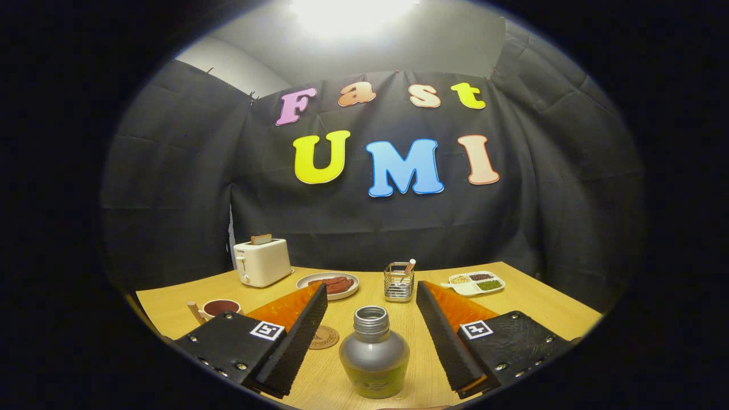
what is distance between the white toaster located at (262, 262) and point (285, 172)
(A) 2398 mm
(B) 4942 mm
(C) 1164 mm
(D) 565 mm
D
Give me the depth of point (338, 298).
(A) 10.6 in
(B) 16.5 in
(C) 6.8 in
B
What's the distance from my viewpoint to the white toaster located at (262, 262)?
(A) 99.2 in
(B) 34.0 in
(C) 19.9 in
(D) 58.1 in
C
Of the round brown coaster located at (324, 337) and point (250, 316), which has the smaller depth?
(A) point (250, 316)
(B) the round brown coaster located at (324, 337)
A
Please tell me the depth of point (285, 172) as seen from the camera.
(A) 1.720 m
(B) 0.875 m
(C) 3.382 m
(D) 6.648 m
B
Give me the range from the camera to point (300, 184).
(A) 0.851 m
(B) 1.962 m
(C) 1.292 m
A
